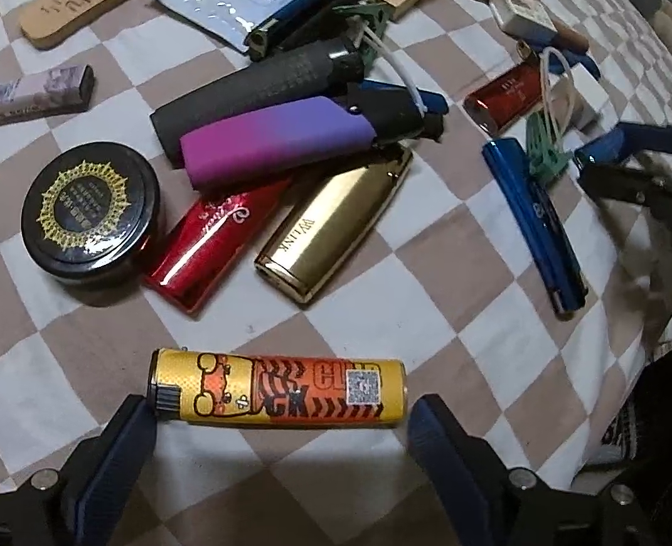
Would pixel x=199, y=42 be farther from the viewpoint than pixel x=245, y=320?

Yes

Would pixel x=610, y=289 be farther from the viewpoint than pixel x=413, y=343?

Yes

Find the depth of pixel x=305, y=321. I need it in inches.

5.0

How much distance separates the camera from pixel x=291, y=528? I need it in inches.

4.3

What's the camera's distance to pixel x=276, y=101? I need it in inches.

4.9

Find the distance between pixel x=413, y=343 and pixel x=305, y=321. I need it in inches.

1.6

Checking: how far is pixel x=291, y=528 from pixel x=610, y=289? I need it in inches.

7.6

